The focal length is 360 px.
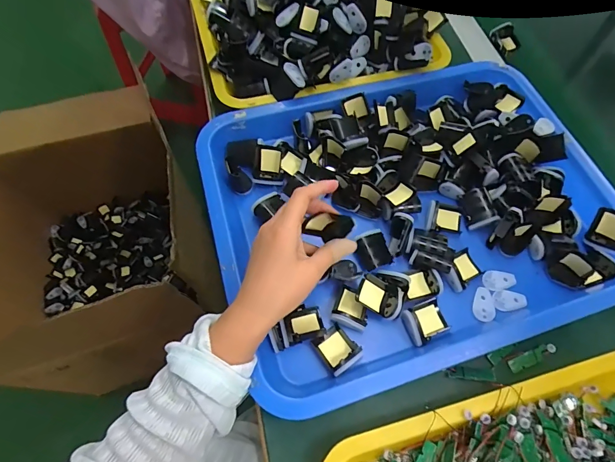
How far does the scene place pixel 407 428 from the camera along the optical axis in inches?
11.63

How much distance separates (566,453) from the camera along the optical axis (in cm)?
28.5

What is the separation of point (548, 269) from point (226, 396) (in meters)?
0.35

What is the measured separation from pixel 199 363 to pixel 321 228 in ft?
0.50

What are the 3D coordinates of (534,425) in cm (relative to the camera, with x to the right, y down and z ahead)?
(20.0, 17.1, 30.2)

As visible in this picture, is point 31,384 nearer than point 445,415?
No

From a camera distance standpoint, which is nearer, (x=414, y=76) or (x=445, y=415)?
(x=445, y=415)

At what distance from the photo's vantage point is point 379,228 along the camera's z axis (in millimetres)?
399

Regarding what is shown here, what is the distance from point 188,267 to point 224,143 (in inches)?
10.32

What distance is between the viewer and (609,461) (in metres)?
0.28

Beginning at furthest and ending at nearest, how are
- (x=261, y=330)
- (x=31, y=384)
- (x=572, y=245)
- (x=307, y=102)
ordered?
1. (x=31, y=384)
2. (x=307, y=102)
3. (x=572, y=245)
4. (x=261, y=330)

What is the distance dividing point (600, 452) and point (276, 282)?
302 mm

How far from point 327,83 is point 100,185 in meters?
0.93

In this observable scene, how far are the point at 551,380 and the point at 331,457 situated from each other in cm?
20.9

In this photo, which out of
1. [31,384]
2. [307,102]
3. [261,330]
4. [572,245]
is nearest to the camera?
[261,330]

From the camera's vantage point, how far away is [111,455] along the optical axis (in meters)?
0.28

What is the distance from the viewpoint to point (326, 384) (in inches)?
13.05

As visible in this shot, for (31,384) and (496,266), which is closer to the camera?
(496,266)

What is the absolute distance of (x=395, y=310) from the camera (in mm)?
348

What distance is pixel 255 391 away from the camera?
0.31 metres

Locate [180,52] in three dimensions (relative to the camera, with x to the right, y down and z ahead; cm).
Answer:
(-33.8, -48.0, 99.4)

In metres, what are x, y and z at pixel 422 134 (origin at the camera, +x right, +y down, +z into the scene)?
(0.146, -0.121, 0.442)

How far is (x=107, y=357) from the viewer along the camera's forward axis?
0.77m
